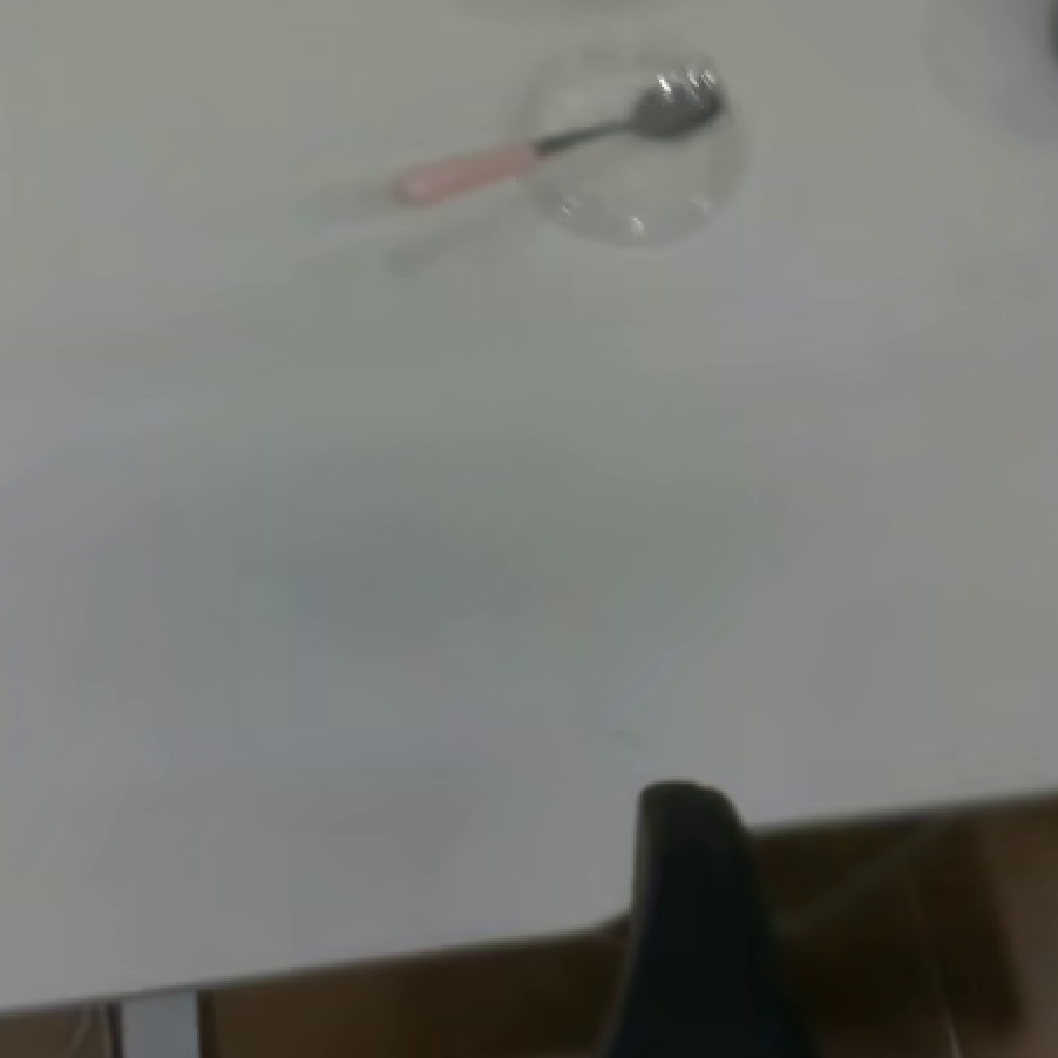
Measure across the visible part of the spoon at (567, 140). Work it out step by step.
True span ≈ 13.5 cm
Edges: (396, 198), (721, 89)
Span in the image = √((721 − 396)² + (198 − 89)²) = 343 px
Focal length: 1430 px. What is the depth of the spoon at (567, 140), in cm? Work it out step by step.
Depth = focal length × true span ÷ span in the image = 1430 × 13.5 ÷ 343 = 56.3 cm
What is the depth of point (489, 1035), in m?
1.228
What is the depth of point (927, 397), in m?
0.520
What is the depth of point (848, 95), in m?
0.567
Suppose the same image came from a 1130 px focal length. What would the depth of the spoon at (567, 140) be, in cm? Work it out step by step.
Depth = focal length × true span ÷ span in the image = 1130 × 13.5 ÷ 343 = 44.5 cm
